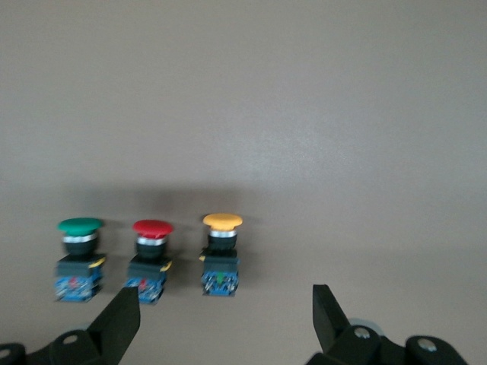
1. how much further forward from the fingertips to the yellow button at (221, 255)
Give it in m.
0.130
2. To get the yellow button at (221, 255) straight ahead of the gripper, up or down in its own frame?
down
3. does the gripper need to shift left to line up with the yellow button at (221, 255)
yep
